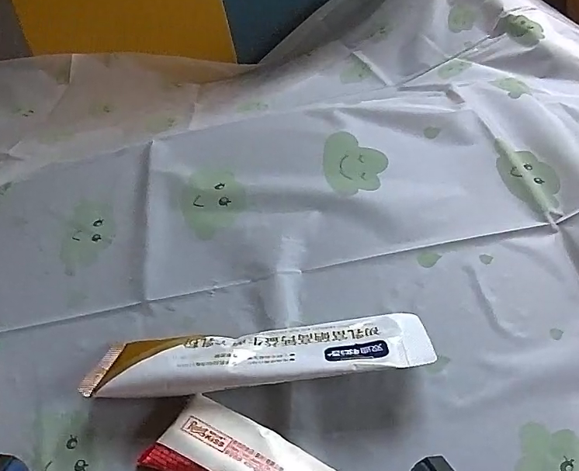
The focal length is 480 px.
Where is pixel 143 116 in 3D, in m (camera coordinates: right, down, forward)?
(-0.217, -0.190, 0.698)

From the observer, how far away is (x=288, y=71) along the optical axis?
0.731 metres

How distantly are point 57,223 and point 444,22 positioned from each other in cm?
55.8

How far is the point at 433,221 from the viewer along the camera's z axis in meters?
0.279

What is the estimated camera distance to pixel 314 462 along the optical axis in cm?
18.9

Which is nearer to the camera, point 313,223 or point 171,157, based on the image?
point 313,223

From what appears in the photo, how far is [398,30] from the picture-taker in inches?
25.96

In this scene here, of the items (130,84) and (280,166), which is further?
(130,84)

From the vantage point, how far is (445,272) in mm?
254

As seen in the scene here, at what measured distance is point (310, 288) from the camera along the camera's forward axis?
10.18 inches

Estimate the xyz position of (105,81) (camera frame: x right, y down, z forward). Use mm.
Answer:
(-311, -285, 772)

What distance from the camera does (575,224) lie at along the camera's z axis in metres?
0.262

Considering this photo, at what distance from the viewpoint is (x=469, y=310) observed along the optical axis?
0.235 metres

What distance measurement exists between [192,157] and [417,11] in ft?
1.610

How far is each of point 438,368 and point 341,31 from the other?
2.184 ft

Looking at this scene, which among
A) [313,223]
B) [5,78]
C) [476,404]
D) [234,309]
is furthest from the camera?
[5,78]

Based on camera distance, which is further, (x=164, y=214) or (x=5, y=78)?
(x=5, y=78)

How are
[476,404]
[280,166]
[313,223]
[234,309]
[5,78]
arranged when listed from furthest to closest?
[5,78]
[280,166]
[313,223]
[234,309]
[476,404]

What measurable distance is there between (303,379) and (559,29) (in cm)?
52.6

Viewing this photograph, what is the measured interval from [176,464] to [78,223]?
8.20 inches

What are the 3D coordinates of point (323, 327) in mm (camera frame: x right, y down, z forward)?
(17, 45, 234)

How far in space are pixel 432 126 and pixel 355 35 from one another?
0.451 metres

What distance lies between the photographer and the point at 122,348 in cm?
23.1
